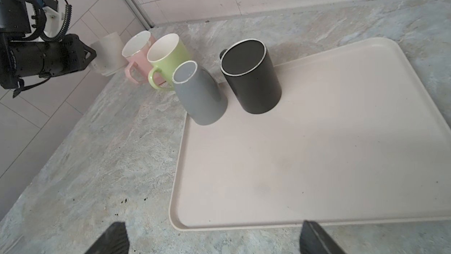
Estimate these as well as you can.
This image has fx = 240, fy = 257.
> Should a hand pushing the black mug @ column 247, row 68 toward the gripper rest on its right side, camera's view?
Yes.
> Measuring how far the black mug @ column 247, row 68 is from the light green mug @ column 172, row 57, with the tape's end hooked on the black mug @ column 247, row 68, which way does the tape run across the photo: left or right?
Left.
